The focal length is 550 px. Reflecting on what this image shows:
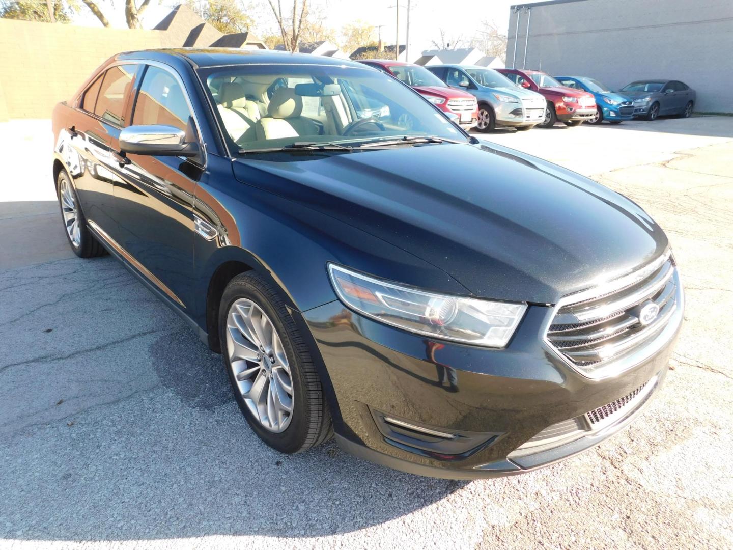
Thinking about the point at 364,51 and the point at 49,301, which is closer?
the point at 49,301

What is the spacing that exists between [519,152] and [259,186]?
187 centimetres

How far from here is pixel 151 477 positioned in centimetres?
225

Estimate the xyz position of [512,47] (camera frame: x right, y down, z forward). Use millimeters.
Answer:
(8955, -13987, 33656)

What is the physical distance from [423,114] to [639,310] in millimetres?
2093

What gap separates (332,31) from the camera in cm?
6875

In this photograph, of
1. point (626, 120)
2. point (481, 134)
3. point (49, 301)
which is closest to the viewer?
point (49, 301)

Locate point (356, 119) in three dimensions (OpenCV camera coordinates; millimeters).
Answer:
(-64, -956, 3371)

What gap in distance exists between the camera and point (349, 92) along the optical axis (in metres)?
3.49

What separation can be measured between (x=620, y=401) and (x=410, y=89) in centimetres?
263

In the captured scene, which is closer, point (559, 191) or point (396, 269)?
point (396, 269)

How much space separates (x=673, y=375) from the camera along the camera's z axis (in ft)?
9.91

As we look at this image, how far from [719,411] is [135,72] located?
387 centimetres

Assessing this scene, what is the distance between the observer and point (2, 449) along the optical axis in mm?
2383

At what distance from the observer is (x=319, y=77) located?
3.38 meters

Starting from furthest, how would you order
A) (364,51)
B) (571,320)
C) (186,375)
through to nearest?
(364,51) > (186,375) > (571,320)

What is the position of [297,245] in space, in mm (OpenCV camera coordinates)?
(-258, -109, 2047)

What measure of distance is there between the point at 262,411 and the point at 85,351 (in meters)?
1.45

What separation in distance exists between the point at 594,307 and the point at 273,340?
48.0 inches

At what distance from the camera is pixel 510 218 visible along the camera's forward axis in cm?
218

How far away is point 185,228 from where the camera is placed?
2.70 metres

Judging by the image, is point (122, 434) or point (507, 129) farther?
point (507, 129)

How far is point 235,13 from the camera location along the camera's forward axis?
2016 inches
